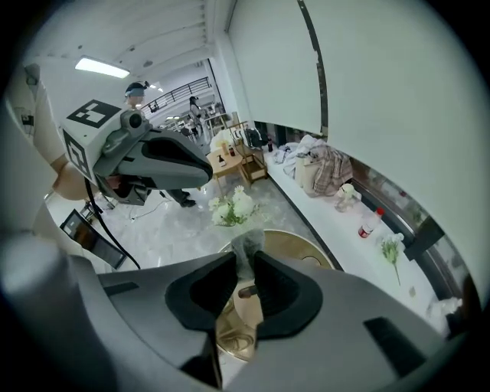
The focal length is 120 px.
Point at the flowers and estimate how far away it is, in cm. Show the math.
Pixel: (232, 207)
Endpoints: (211, 219), (251, 198)
Apparent span = √((251 - 211)² + (219 - 198)²) = 45 px
Actual span ≈ 15.4 cm
Depth = focal length · actual span / apparent span = 120 · 15.4 / 45 = 41.1 cm
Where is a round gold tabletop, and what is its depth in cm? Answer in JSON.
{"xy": [298, 249], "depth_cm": 51.9}
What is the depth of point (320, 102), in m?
0.568
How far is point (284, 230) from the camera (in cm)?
109.7
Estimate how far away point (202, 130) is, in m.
3.503
